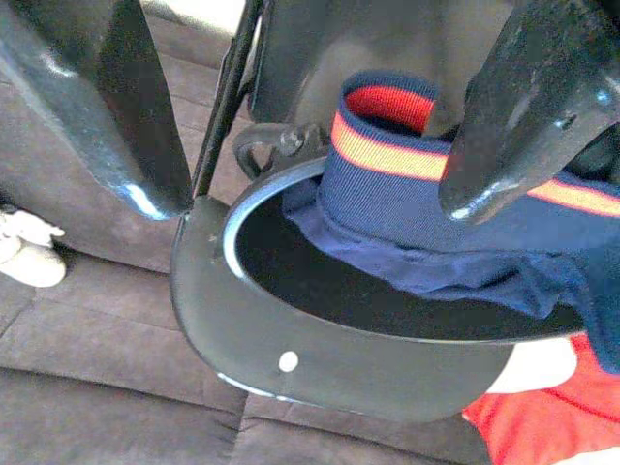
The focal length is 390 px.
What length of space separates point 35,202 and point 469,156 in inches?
32.41

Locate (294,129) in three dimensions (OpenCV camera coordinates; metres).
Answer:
(-0.008, -0.050, 0.182)

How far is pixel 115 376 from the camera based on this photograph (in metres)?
0.908

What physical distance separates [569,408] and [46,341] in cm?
114.2

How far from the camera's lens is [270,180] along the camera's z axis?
18.8 cm

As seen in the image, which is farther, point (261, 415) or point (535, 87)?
point (261, 415)

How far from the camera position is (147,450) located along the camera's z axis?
2.985 feet

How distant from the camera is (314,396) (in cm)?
43.0

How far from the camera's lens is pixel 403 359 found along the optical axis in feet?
1.418

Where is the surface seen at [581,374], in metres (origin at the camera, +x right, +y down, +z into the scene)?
(0.517, 0.264, 0.743)

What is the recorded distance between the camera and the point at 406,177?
0.142 meters

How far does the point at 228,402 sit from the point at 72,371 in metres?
0.366

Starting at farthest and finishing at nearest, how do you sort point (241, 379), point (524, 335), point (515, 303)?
point (241, 379) → point (524, 335) → point (515, 303)

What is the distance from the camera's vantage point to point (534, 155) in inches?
2.67

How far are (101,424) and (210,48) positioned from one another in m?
0.871

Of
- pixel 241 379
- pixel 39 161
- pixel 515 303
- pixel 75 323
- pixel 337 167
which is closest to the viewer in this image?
pixel 337 167

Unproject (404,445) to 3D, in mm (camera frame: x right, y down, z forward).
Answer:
(234, 523, 975)

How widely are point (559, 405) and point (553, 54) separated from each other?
3.134ft

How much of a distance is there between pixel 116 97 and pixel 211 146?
372mm

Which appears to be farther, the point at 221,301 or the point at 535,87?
the point at 221,301

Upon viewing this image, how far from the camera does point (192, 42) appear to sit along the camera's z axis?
2.557 feet

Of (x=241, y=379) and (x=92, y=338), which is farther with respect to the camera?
(x=92, y=338)

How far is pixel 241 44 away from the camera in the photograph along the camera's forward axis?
16.80 inches
